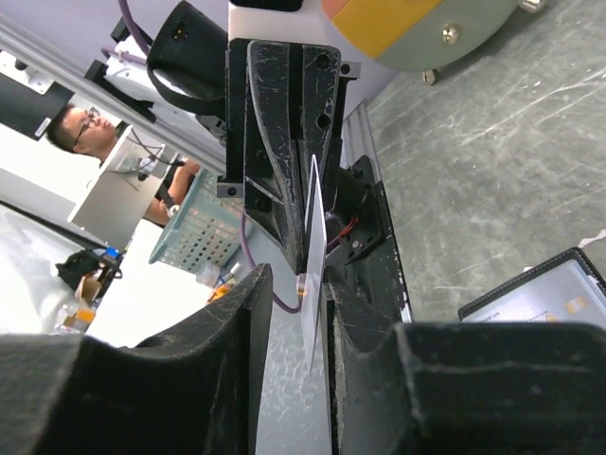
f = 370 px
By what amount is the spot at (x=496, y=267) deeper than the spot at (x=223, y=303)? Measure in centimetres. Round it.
21 cm
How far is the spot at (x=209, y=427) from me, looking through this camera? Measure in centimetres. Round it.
7 cm
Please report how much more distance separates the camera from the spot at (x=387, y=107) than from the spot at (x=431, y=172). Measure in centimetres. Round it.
19 cm
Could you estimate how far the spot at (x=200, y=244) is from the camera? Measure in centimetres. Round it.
91 cm
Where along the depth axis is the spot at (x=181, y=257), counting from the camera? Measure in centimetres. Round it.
93 cm
